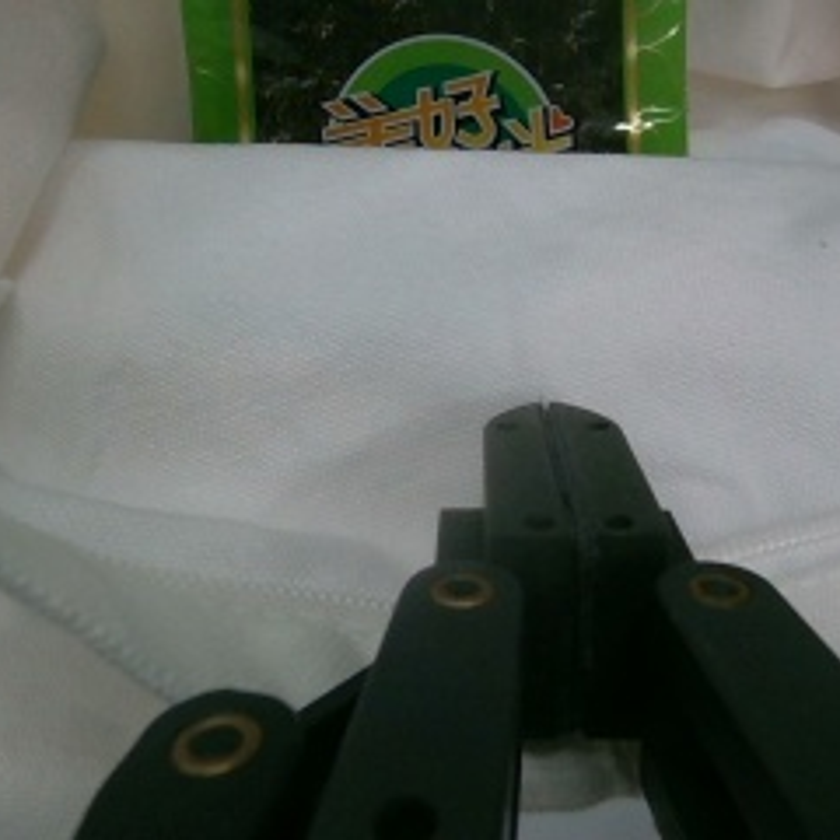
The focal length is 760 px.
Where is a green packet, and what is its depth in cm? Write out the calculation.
Pixel: (432, 75)
Opposite edges: (190, 77), (684, 77)
Size in the image = 684 - 190 = 494 px
True size: about 10.8 cm
Distance from the camera = focal length * true size / size in the image = 760 * 10.8 / 494 = 16.6 cm
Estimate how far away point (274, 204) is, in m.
0.110
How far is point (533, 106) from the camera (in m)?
0.169
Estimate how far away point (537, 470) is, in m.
0.087
